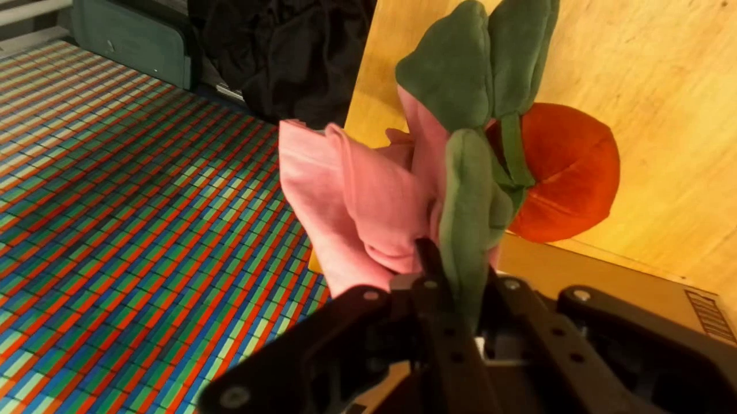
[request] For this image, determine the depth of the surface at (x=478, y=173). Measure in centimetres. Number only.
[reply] 15
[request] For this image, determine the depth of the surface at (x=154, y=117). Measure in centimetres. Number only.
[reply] 123
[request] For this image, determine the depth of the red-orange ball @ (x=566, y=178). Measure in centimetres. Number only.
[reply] 19
